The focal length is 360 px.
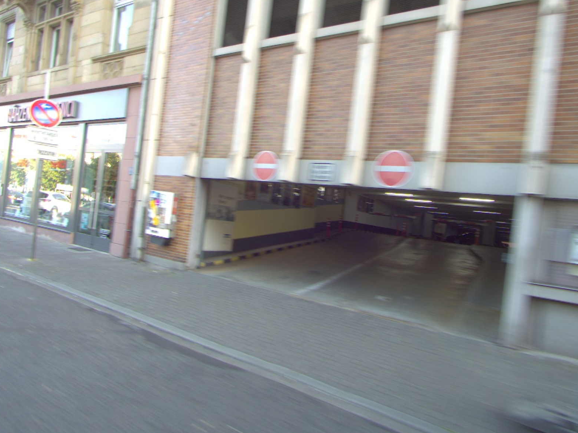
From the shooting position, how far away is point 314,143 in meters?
7.05

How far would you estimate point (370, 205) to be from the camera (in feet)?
73.7

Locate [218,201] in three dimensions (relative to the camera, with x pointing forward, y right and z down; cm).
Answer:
(972, -189, -39)

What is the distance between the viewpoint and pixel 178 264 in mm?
8466

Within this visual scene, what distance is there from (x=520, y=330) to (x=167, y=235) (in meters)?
6.96

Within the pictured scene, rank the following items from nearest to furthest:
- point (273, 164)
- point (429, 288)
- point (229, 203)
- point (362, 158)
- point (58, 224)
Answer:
point (362, 158), point (273, 164), point (429, 288), point (229, 203), point (58, 224)

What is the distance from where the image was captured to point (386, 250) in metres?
13.5

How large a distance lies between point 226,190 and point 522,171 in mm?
6940

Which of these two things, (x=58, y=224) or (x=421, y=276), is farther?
(x=58, y=224)

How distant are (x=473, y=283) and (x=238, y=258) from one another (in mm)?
6077

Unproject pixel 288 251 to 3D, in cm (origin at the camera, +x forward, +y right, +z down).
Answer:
(1196, -3, 111)

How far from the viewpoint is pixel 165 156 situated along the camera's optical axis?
896 cm

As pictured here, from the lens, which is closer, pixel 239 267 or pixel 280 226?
pixel 239 267

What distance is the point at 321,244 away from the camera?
14.0 meters

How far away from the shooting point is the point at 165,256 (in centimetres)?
873

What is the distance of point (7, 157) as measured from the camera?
13.3 meters

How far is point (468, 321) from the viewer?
607 centimetres

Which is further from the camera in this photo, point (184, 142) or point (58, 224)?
point (58, 224)

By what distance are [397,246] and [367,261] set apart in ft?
13.9

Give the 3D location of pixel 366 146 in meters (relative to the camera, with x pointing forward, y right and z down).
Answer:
(6.46, 1.35, -1.18)

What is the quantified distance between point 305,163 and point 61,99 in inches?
358

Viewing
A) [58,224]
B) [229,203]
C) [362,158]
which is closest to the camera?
[362,158]

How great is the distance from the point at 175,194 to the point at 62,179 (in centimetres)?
971
